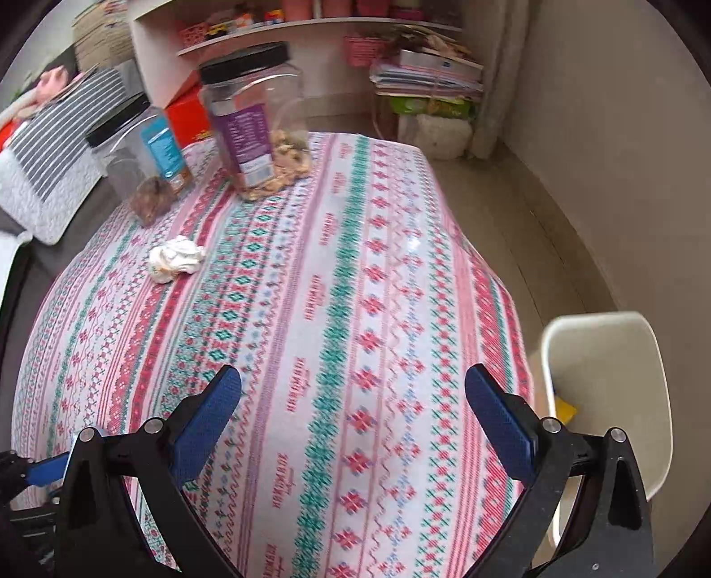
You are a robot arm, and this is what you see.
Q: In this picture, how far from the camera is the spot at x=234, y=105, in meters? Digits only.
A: 0.190
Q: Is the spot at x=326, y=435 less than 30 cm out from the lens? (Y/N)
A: Y
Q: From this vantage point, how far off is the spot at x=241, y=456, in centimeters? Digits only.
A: 15.3
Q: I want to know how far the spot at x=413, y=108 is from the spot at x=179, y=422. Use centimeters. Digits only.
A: 84.2
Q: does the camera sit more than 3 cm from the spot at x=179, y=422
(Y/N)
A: Y
